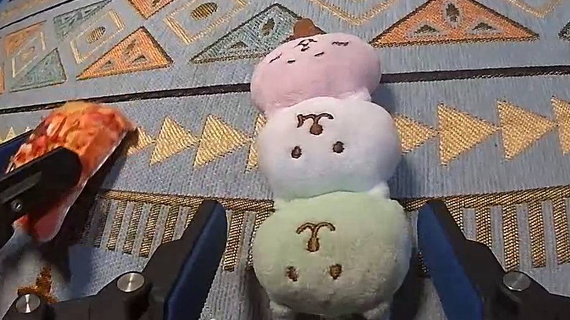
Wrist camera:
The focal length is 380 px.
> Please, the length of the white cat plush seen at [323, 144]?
4.8 cm
